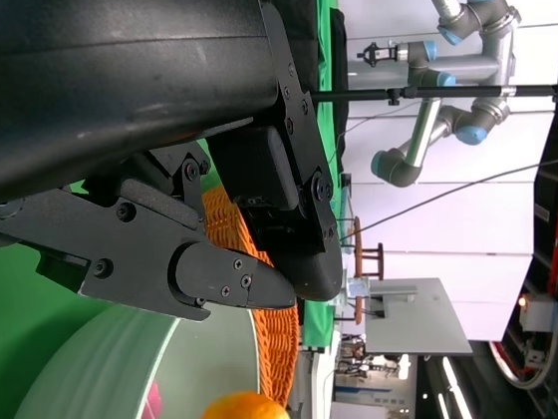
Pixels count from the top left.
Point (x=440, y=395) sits 588.2 cm from the camera.
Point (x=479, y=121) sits 164.1 cm from the camera.
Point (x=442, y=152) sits 209.0 cm from the camera.
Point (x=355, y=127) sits 207.9 cm from the camera.
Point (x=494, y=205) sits 210.5 cm from the camera.
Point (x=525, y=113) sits 188.6 cm from the camera.
